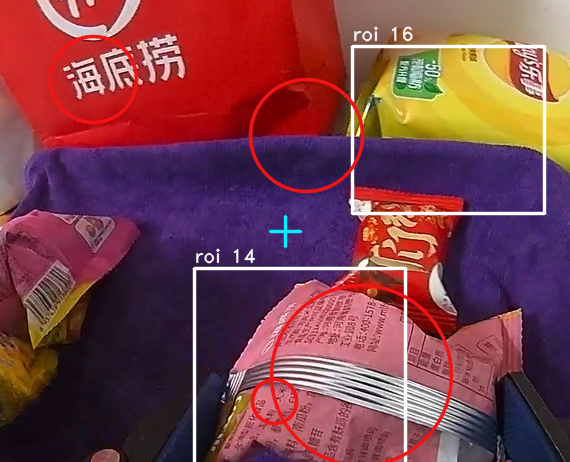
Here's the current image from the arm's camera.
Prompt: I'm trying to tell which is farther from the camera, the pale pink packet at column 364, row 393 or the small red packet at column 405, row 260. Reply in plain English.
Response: For the pale pink packet at column 364, row 393 versus the small red packet at column 405, row 260, the deeper object is the small red packet.

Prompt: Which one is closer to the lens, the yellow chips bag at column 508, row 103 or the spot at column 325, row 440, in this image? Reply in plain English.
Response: Between the yellow chips bag at column 508, row 103 and the spot at column 325, row 440, the one more in the foreground is the spot at column 325, row 440.

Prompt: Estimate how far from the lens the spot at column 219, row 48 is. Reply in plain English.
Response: The spot at column 219, row 48 lies at roughly 0.200 metres from the camera.

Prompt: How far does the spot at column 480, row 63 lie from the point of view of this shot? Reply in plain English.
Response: The estimated depth of the spot at column 480, row 63 from the camera is 0.219 metres.

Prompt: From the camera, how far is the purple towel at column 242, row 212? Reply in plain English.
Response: The distance from the camera to the purple towel at column 242, row 212 is 0.232 metres.

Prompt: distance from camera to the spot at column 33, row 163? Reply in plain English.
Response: The spot at column 33, row 163 lies at roughly 0.278 metres from the camera.

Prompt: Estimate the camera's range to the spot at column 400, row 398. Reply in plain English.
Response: The image puts the spot at column 400, row 398 at a depth of 0.082 metres.

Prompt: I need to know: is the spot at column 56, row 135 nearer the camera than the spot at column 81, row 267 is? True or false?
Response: false

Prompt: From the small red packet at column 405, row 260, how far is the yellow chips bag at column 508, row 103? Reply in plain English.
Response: The straight-line distance between the small red packet at column 405, row 260 and the yellow chips bag at column 508, row 103 is 0.117 metres.

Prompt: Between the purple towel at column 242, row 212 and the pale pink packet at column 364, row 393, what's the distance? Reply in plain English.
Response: Between the purple towel at column 242, row 212 and the pale pink packet at column 364, row 393, the distance is 0.161 metres.

